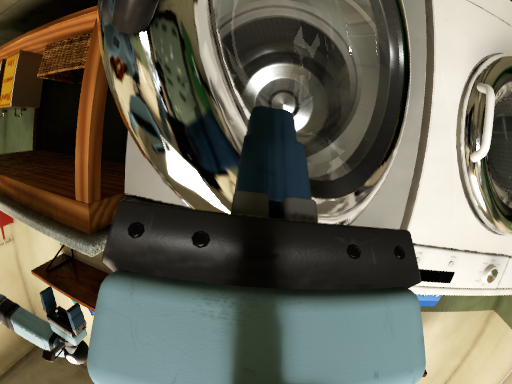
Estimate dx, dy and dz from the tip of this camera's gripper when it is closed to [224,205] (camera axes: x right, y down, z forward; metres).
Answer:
(-0.024, 0.037, 0.021)

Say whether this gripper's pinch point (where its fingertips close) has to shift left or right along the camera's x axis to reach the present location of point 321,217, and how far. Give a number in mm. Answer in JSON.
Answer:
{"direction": "right", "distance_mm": 53}

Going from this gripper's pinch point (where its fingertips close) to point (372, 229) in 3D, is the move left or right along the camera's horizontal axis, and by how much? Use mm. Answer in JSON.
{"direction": "right", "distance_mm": 32}

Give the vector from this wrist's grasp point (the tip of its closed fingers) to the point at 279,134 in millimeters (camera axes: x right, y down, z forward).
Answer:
(5, 5, -26)

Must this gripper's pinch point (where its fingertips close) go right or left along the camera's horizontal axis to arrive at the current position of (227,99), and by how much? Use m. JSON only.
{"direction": "left", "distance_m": 0.020}

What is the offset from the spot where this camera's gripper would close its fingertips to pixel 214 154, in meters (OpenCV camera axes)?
(-0.027, 0.009, 0.001)

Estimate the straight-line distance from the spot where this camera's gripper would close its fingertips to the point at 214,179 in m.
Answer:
0.036

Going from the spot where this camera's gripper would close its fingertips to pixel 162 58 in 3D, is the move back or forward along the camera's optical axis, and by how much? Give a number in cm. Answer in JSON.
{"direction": "back", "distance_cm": 3.2}

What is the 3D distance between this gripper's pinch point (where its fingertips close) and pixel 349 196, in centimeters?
16.9

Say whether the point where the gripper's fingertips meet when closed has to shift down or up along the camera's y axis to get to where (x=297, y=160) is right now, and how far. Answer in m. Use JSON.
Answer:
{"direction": "down", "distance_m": 0.017}

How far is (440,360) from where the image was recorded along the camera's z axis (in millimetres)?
1108

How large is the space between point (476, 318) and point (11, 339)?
3886 millimetres

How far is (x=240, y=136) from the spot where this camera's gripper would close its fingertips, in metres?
0.018

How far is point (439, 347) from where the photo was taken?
3.580 feet

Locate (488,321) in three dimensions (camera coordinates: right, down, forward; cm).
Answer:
(153.1, 85.3, 99.4)

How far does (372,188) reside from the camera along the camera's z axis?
294 mm

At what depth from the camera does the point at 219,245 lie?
0.063 metres

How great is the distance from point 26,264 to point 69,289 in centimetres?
115.4

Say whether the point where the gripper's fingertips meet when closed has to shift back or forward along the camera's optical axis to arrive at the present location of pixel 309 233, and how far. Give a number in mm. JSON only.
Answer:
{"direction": "back", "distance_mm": 59}

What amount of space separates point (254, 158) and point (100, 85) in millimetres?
571
